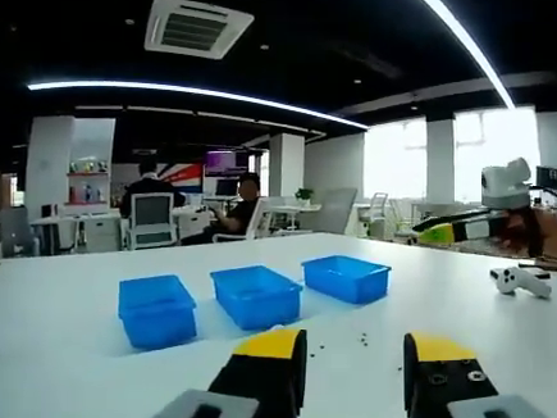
Comparing point (539, 144) with point (407, 128), the object at greater depth is point (407, 128).
The camera sees point (141, 180) at a depth of 8.0 feet.
The camera sees point (315, 172) at a depth of 19.7 feet.
